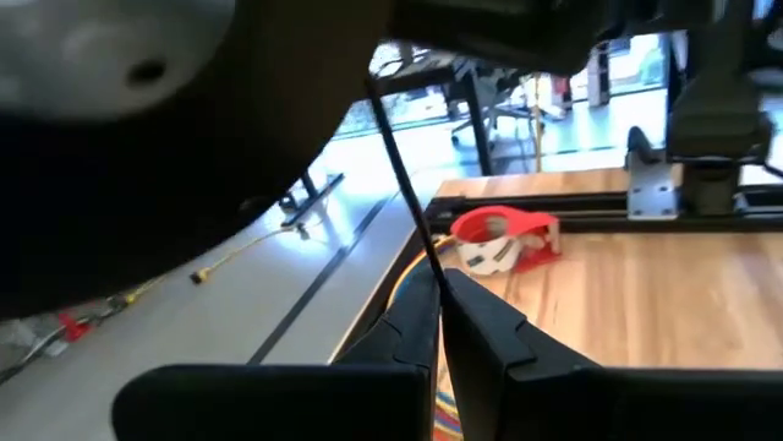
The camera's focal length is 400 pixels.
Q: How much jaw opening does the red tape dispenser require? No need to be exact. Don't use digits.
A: nine centimetres
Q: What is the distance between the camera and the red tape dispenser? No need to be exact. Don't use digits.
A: forty-eight centimetres
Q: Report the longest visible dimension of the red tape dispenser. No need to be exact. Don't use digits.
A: twelve centimetres
